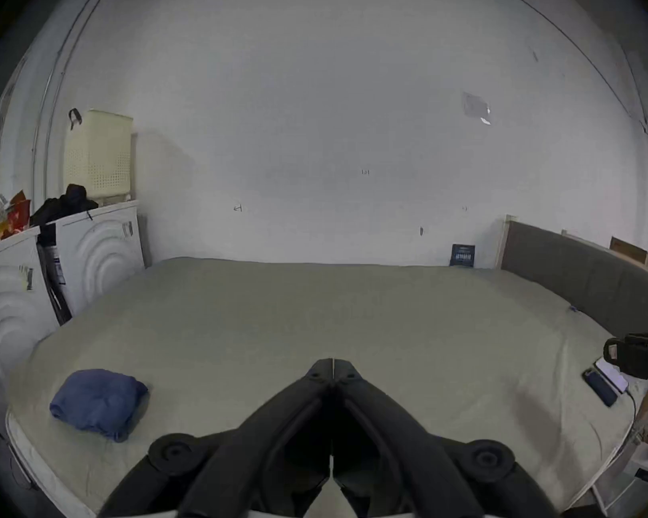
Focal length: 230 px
Input: Say whether the point at x=245, y=186 is located less than 80 centimeters from the camera that shot this. True or false?
Output: False.
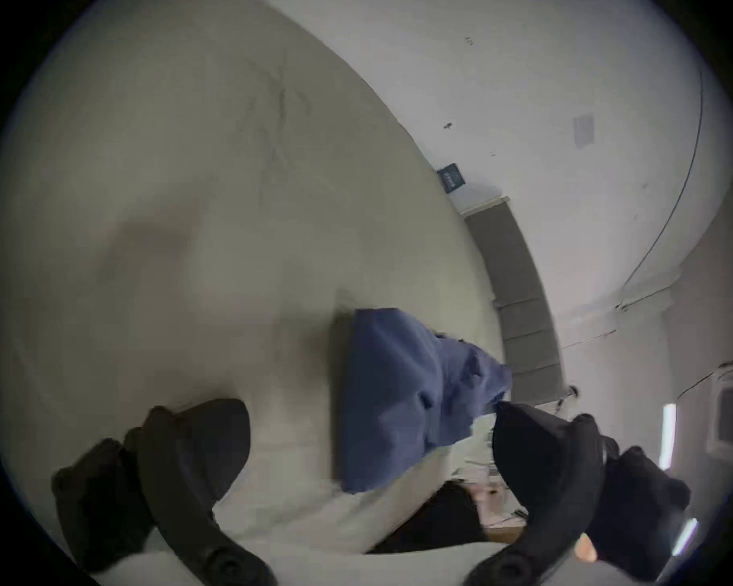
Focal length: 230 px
Input: Say whether the point at x=230, y=132 is located less than 26 centimeters from the camera that shot this. True or false?
Output: True.
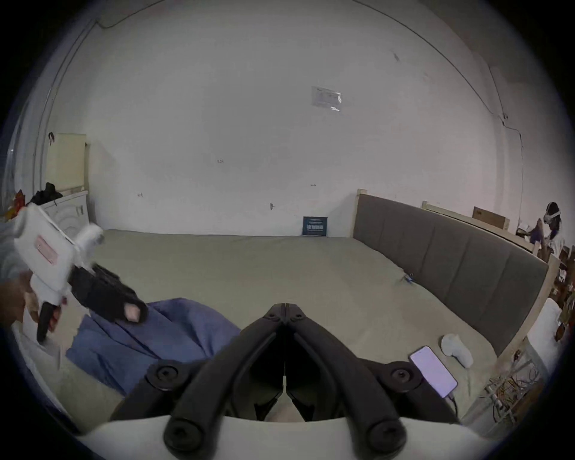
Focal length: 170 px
Input: Say whether the point at x=191, y=116 is located less than 54 centimeters from the camera that shot this. True or false?
Output: False.
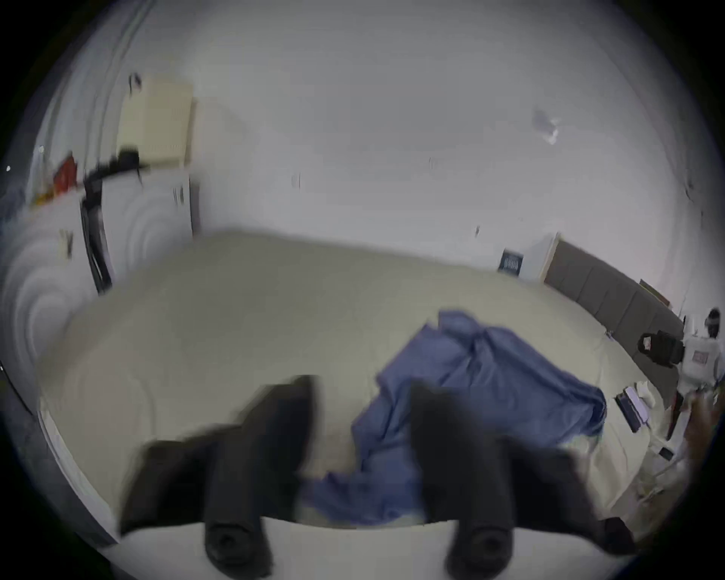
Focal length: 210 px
Input: Say whether the point at x=207, y=162 is located less than 50 centimeters from the camera that shot this. True or false?
Output: False.
